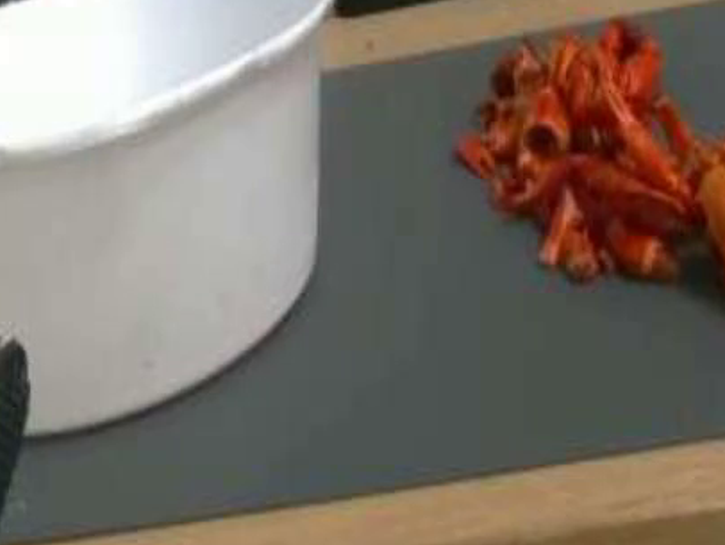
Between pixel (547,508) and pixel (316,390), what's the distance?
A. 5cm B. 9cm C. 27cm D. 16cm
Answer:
B
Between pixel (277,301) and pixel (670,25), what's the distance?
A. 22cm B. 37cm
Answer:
B
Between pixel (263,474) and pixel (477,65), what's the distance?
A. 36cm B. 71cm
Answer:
A
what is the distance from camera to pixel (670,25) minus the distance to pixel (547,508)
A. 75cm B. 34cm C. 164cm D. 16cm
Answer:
B
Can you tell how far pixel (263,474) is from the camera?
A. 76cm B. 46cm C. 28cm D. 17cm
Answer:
C
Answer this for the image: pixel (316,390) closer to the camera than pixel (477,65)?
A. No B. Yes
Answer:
B
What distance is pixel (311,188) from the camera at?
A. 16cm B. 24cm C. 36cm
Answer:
C
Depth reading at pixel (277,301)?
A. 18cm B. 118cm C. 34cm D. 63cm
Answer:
C
